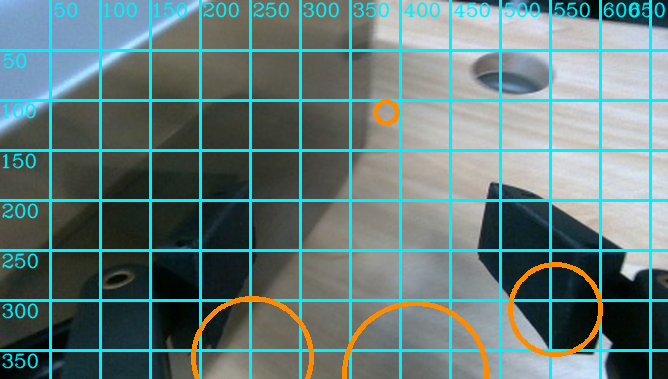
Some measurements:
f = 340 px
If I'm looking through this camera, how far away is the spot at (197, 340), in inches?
2.8 in
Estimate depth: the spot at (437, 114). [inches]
8.3 in
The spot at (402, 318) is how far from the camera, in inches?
5.4 in
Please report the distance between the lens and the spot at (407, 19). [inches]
11.3 in
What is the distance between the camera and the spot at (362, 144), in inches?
7.8 in
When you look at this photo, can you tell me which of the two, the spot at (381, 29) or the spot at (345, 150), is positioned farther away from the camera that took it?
the spot at (381, 29)
